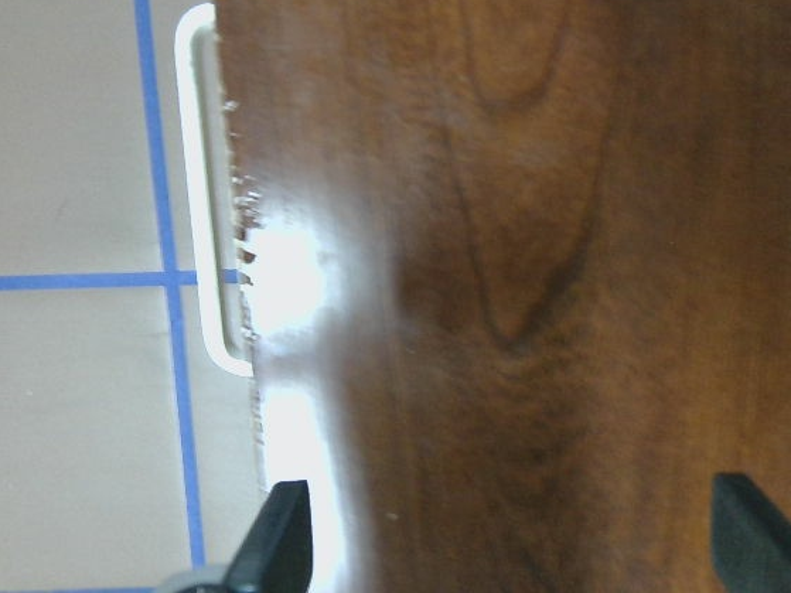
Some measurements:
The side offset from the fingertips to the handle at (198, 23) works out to 5.0 inches left.
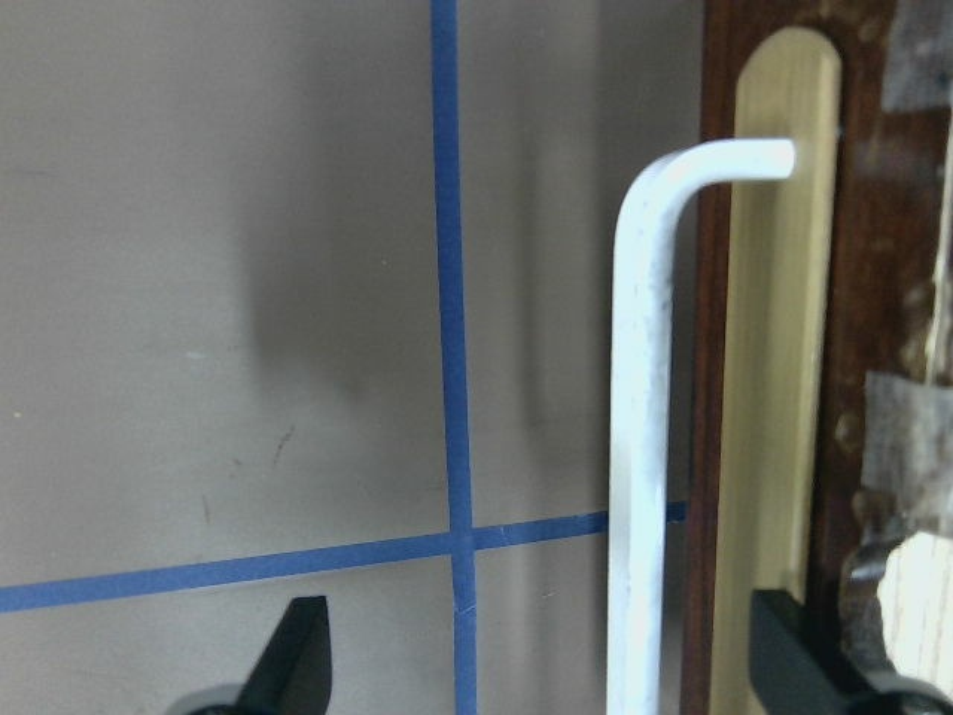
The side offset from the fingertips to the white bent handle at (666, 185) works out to 1.1 inches right.
